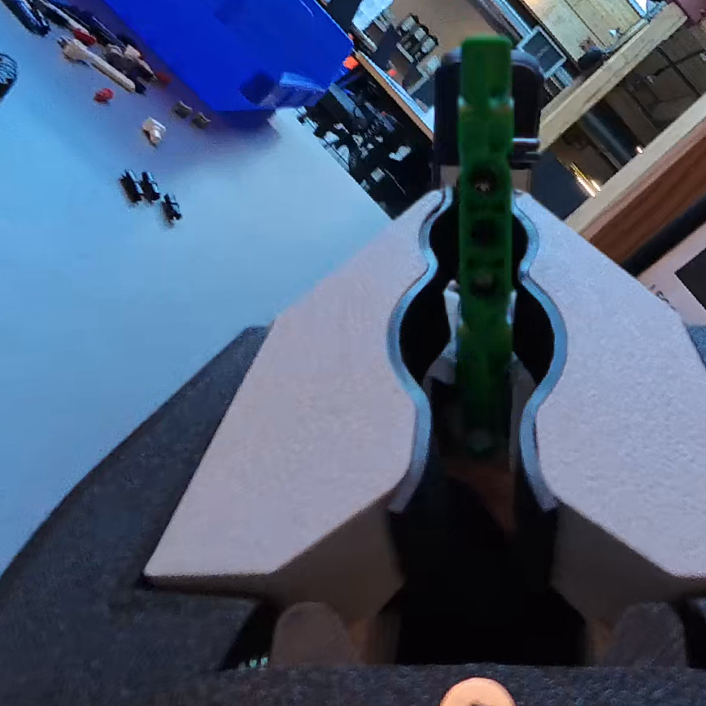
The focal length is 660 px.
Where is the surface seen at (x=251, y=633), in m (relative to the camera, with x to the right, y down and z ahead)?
(-0.008, 0.025, 0.067)

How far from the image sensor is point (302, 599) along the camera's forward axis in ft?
0.227

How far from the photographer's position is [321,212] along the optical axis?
0.517m

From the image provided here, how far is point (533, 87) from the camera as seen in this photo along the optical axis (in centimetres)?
25.7

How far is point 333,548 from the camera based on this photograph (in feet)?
0.233

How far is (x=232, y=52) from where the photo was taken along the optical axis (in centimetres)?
46.7

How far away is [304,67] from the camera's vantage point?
2.115 feet

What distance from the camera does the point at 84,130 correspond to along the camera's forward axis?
0.317 meters

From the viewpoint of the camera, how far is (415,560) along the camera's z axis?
0.250ft

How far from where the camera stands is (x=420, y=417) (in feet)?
0.271
